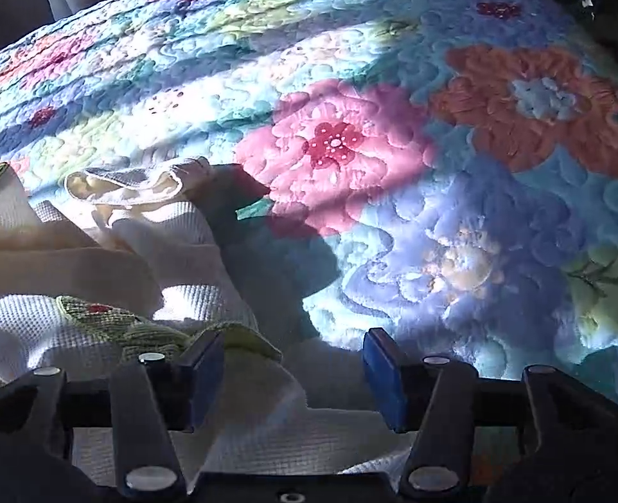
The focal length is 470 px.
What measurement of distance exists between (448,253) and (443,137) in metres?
0.105

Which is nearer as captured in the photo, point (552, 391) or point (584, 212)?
point (552, 391)

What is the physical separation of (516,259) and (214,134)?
274mm

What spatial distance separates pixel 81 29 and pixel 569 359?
35.38 inches

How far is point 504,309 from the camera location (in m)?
0.239

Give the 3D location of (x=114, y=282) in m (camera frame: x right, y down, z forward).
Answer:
(-0.109, 0.018, 0.253)

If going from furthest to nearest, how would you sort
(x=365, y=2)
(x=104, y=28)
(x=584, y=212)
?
(x=104, y=28) → (x=365, y=2) → (x=584, y=212)

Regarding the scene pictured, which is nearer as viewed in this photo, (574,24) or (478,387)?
(478,387)

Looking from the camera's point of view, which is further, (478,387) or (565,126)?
(565,126)

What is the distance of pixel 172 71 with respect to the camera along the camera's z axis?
525 millimetres

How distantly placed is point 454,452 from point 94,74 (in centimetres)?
67.5

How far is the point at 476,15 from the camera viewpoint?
0.427 metres

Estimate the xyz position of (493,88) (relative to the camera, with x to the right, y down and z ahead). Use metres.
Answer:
(0.149, -0.129, 0.350)

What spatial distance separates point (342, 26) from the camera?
473mm

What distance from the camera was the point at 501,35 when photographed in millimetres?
394

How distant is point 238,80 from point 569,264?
0.357 meters

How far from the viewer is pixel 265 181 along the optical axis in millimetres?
355

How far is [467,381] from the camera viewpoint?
8.8 cm

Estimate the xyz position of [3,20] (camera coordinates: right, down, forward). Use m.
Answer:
(-1.021, -0.769, 1.239)

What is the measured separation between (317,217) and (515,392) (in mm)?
242

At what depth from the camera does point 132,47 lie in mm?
609

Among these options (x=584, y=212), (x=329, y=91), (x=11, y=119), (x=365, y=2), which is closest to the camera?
(x=584, y=212)

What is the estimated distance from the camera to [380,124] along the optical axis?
0.358 m
